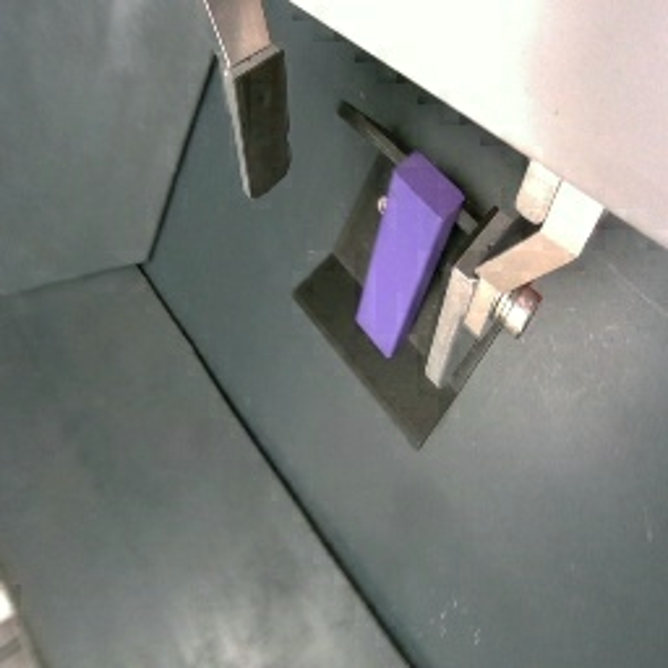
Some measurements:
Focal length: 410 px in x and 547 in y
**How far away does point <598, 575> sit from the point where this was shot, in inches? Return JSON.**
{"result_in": 9.7}

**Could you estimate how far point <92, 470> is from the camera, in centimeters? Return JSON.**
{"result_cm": 35.7}

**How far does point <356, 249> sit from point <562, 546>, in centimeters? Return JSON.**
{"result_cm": 19.9}

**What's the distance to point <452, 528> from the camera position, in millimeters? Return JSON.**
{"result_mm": 289}

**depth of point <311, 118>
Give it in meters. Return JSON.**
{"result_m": 0.314}

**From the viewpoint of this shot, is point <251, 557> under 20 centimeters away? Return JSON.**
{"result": false}

